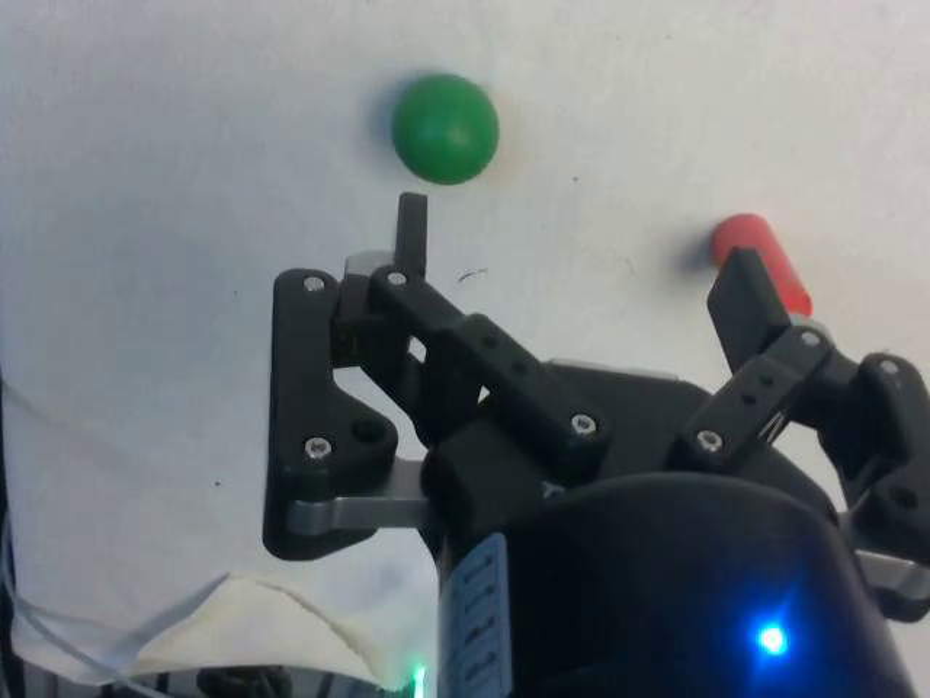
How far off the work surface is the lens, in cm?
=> 37.1 cm
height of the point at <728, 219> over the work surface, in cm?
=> 0.0 cm
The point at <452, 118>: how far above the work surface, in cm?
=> 4.1 cm
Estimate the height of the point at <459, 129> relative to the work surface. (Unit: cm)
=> 4.3 cm
